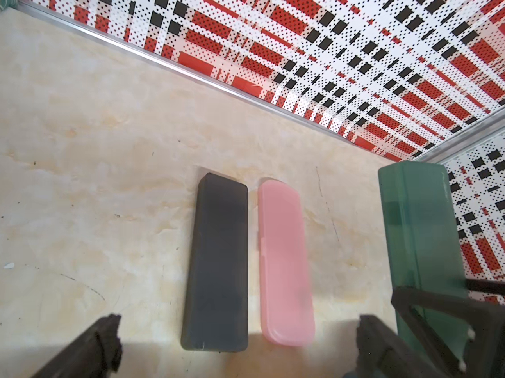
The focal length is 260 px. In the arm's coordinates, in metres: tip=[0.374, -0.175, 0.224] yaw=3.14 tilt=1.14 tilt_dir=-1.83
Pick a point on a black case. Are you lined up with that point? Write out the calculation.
Black case: at (215, 319)
Where the gripper would land if it went straight down: (126, 357)
Error right in the image ≈ 0.076 m
Error up in the image ≈ 0.032 m
Image right, in the arm's axes = (cos(yaw), sin(yaw)) = (cos(3.14), sin(3.14)) = (-1.000, 0.002)
Image up, in the arm's axes = (-sin(yaw), cos(yaw)) = (-0.002, -1.000)
Move = error right * image right + error up * image up = 0.076 * (-1.000, 0.002) + 0.032 * (-0.002, -1.000) = (-0.076, -0.032) m
Goal = tip + move = (0.374, -0.175) + (-0.076, -0.032) = (0.298, -0.207) m
Distance to move = sqrt((-0.076)^2 + (-0.032)^2) = 0.082 m
Lined up (within 0.02 m)? 0.082 >= 0.02, so no
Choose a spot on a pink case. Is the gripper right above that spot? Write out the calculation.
Pink case: at (288, 321)
Where the gripper would land if it went straight down: (126, 357)
Error right in the image ≈ 0.179 m
Error up in the image ≈ 0.038 m
Image right, in the arm's axes = (cos(yaw), sin(yaw)) = (cos(3.14), sin(3.14)) = (-1.000, 0.002)
Image up, in the arm's axes = (-sin(yaw), cos(yaw)) = (-0.002, -1.000)
Move = error right * image right + error up * image up = 0.179 * (-1.000, 0.002) + 0.038 * (-0.002, -1.000) = (-0.179, -0.038) m
Goal = tip + move = (0.374, -0.175) + (-0.179, -0.038) = (0.195, -0.213) m
Distance to move = sqrt((-0.179)^2 + (-0.038)^2) = 0.183 m
Lined up (within 0.02 m)? 0.183 >= 0.02, so no
